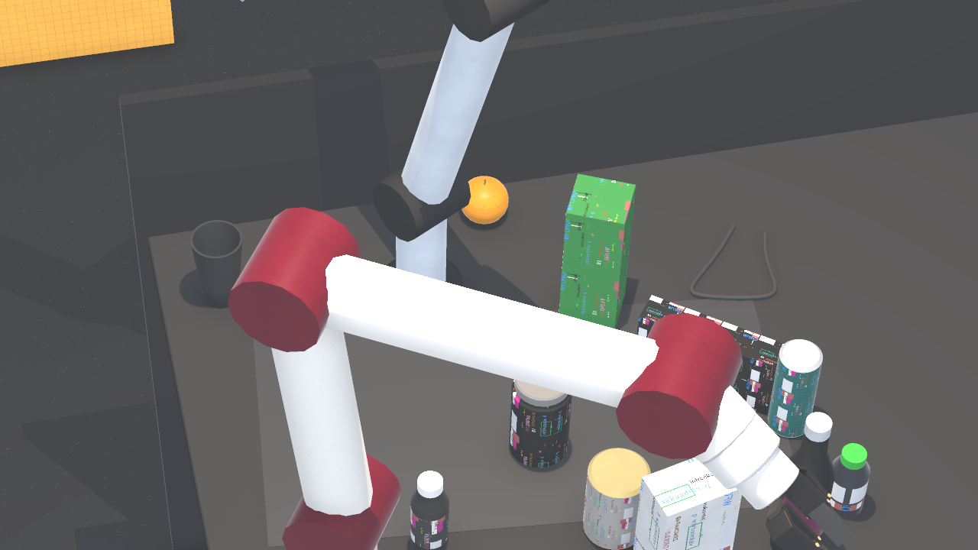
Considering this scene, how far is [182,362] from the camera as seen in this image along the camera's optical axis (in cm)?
310.5

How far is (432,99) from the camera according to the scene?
9.311 ft

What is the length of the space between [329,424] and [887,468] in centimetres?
79.7

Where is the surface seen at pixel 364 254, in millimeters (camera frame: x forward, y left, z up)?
(3236, 165, 27)

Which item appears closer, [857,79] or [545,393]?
[545,393]

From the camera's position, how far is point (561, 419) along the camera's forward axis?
2.94 metres

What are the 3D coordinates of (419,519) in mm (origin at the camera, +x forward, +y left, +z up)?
(2864, 81, -286)

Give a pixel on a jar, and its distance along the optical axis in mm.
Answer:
(539, 424), 2936 mm

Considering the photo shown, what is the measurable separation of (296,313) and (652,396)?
36.0 centimetres

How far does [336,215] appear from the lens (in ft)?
10.77

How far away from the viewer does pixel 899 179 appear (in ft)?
11.01

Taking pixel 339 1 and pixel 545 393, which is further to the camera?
pixel 339 1

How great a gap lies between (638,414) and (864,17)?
1.16 m

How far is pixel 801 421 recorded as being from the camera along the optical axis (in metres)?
3.02

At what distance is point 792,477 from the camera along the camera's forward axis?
96.40 inches

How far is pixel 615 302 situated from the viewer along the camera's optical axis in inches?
122.34

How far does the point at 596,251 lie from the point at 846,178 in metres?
0.48

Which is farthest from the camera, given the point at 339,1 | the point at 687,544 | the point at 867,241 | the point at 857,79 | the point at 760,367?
the point at 339,1
